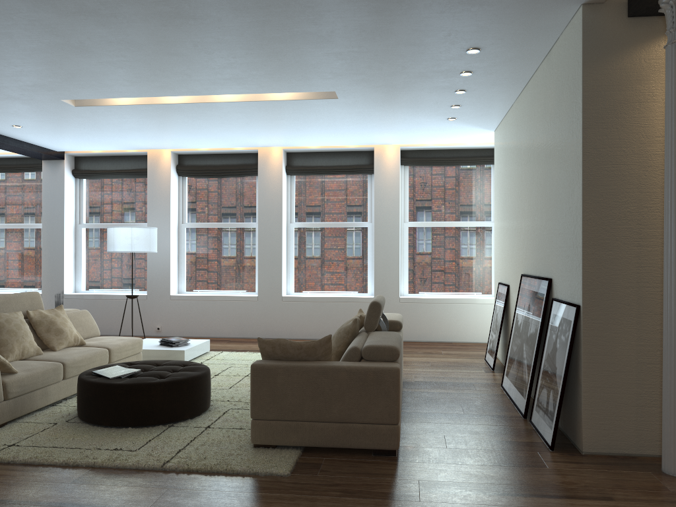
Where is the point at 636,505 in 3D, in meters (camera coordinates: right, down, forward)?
(1.58, 1.33, 3.09)

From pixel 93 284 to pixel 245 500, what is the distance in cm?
778

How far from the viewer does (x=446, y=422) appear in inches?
182

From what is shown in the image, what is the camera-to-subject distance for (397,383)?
3.81 metres

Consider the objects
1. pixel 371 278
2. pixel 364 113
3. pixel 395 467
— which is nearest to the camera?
pixel 395 467

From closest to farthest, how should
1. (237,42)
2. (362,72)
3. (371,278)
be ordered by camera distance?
(237,42)
(362,72)
(371,278)

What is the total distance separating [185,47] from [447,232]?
5.57 m

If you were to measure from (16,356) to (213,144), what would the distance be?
4.65m

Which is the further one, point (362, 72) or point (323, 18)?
point (362, 72)

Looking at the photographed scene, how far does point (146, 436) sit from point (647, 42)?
436cm

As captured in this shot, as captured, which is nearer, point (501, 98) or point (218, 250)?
point (501, 98)

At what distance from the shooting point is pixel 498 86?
5.81 m

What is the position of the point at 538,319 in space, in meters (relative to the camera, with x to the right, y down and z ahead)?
(1.66, 0.55, 4.86)

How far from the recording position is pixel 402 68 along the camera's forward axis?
527 centimetres

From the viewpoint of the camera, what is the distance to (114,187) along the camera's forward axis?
9966mm

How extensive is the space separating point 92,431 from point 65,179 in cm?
654

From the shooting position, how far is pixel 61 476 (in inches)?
137

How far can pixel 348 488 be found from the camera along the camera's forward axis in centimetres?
330

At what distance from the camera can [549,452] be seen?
3923 mm

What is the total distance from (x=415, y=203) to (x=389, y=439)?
235 inches

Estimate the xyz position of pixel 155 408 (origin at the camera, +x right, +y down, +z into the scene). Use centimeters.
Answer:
(-138, 117, 441)

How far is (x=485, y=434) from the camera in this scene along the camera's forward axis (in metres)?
4.31

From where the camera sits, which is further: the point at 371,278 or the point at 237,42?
the point at 371,278
